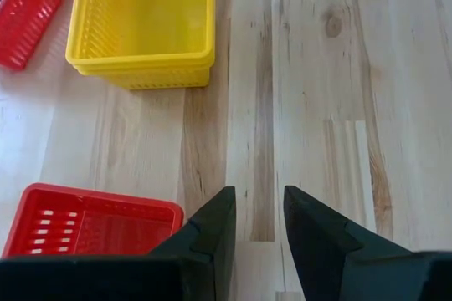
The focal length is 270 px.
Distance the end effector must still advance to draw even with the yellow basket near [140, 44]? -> 0.214 m.
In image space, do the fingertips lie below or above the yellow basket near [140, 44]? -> Below.
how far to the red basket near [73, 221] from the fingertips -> 0.196 m.
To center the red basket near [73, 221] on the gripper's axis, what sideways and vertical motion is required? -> Left 0.151 m and down 0.077 m.
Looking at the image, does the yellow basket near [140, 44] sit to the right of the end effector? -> No.
